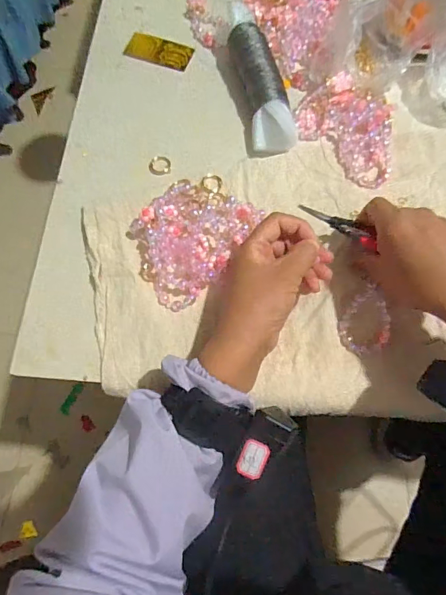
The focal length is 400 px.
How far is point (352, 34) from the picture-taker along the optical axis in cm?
41.8

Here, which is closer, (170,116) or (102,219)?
(102,219)

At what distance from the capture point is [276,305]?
32.0 centimetres

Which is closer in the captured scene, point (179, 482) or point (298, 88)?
point (179, 482)

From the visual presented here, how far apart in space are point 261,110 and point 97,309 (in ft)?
0.884

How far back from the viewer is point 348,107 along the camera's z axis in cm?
44.2

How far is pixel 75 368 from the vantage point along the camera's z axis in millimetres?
377

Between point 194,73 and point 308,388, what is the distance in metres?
0.388

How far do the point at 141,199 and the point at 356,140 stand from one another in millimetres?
238

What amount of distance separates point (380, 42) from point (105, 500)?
1.796 feet

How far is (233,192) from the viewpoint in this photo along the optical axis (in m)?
0.428

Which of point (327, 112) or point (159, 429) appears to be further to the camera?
point (327, 112)

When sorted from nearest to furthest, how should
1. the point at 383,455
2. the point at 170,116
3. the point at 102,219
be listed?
the point at 102,219 → the point at 170,116 → the point at 383,455

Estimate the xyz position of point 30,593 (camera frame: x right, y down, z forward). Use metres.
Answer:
(-0.126, 0.193, 0.264)

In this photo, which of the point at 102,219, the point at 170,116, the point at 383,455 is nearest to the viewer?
the point at 102,219

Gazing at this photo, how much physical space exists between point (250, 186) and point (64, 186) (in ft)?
0.652

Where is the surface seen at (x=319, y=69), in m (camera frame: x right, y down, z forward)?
(0.110, -0.263, 0.466)

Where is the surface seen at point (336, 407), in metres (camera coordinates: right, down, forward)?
(0.102, 0.098, 0.363)

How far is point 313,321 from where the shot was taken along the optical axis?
1.252 ft

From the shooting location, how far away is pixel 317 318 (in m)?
0.382

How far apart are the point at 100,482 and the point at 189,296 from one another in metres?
0.175

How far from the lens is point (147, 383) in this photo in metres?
0.369

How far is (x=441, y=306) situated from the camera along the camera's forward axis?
296 millimetres
